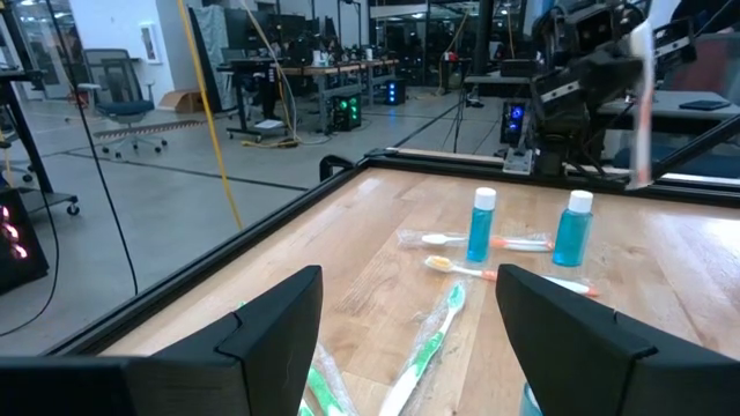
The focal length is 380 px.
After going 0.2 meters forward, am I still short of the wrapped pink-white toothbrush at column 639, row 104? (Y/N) Y
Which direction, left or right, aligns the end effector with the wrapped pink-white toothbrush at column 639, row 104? right
